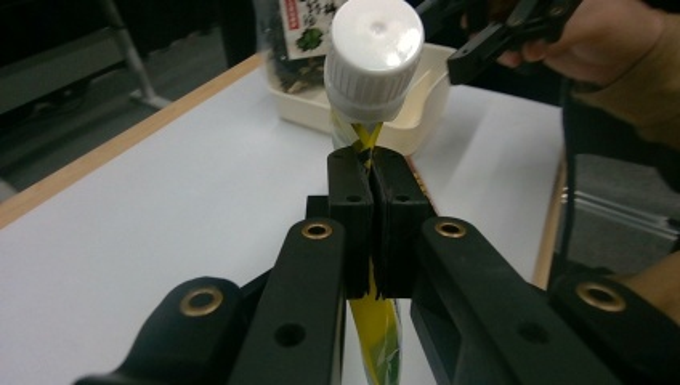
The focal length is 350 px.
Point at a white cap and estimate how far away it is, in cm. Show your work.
Location: (376, 28)
Edges: (326, 60), (417, 60)
Size in the image = 417 - 326 = 91 px
Physical size ≈ 2.4 cm
Distance from the camera = focal length * physical size / size in the image = 350 * 2.4 / 91 = 9.2 cm
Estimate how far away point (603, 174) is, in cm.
144.8
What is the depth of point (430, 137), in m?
0.472
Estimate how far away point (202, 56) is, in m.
2.268
